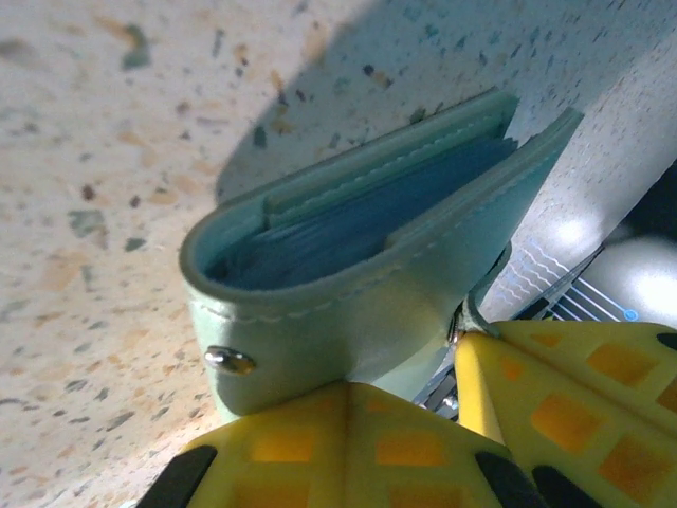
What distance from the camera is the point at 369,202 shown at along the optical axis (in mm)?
65

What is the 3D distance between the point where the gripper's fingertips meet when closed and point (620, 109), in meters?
0.150

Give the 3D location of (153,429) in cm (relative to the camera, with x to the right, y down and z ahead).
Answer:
(-3.5, 3.3, 7.7)

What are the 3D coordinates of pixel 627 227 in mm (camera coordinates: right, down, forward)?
(403, -37, 567)

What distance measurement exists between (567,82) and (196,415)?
0.383 feet

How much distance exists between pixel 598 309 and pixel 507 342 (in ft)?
2.092

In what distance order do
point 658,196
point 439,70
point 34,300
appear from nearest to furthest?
point 34,300, point 439,70, point 658,196

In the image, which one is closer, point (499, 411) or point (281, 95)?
point (281, 95)

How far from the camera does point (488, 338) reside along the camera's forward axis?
9.5 centimetres

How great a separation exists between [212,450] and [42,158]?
48 mm

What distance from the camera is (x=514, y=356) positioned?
0.090m

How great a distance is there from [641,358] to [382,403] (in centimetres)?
5.5

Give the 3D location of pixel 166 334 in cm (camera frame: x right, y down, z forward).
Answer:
(-2.6, 1.2, 6.1)

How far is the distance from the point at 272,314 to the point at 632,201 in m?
0.518

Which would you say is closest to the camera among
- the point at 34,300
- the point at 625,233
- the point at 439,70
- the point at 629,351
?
the point at 34,300

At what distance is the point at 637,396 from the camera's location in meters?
0.076

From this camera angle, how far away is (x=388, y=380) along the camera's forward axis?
10.3cm

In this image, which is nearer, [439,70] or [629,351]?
[439,70]

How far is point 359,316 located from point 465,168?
0.036 metres

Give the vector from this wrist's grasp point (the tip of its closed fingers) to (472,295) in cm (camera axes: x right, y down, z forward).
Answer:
(3.2, -2.4, 0.9)

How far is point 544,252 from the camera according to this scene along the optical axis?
25.8 centimetres

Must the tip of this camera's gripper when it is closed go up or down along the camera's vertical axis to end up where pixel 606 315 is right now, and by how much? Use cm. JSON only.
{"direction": "down", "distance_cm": 6.0}

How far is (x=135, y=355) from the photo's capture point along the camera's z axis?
0.060 m

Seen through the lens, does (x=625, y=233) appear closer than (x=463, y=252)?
No

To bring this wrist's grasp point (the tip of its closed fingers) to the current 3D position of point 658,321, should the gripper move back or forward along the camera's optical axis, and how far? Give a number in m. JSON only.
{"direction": "forward", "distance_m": 0.479}

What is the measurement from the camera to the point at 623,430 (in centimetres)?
7.2

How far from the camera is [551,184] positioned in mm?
158
